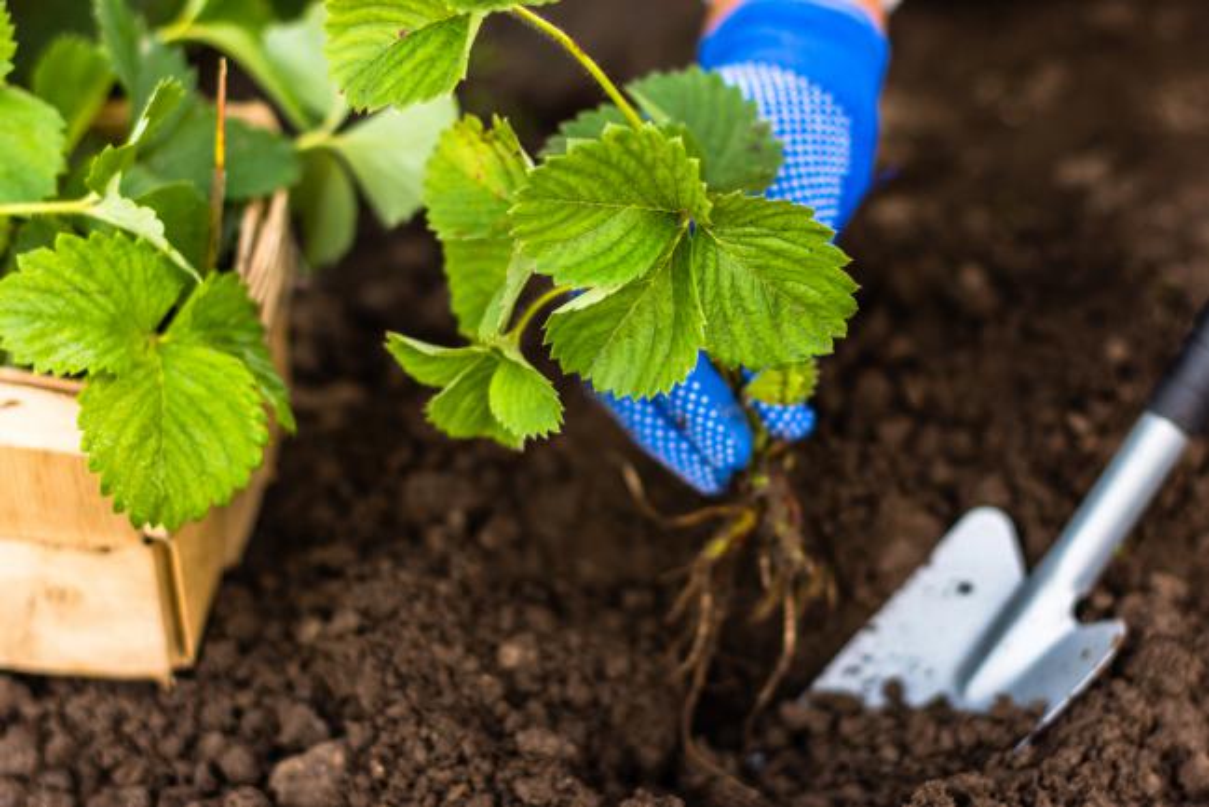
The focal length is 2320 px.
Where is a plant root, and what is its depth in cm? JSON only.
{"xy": [719, 584], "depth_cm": 87.0}
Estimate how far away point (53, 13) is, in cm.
92.7
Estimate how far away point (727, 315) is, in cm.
72.2
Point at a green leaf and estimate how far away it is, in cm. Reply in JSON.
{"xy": [477, 220], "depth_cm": 76.2}
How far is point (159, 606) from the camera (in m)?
0.80
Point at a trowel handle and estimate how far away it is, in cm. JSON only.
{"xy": [1131, 474], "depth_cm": 85.3}
